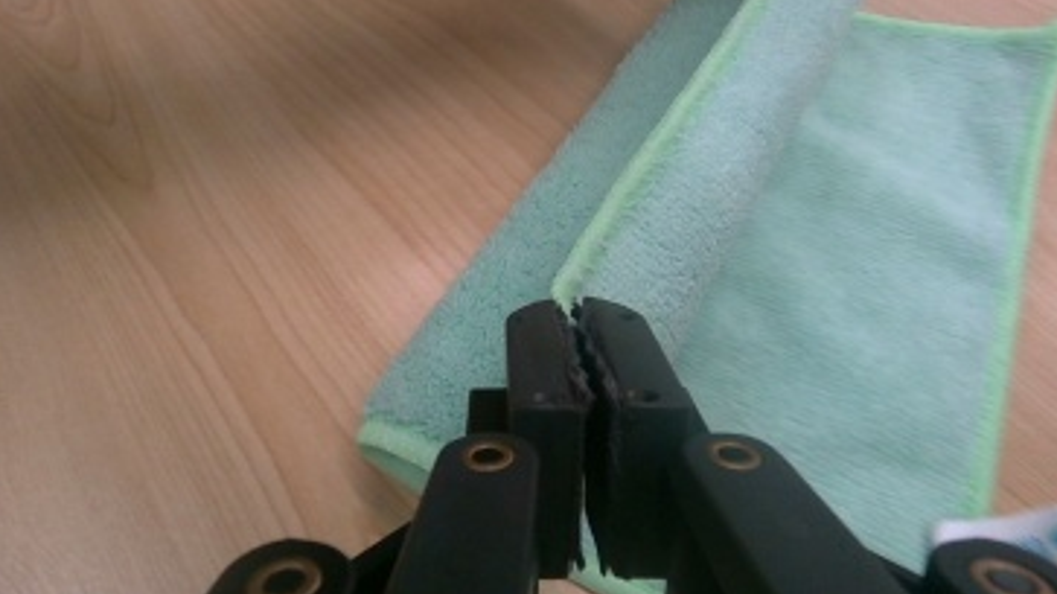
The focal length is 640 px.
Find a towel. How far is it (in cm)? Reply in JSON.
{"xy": [778, 196], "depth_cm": 21.3}
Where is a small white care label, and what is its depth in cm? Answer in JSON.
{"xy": [1040, 528], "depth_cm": 15.8}
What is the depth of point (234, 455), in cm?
16.6
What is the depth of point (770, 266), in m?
0.20
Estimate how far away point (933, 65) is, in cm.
25.0
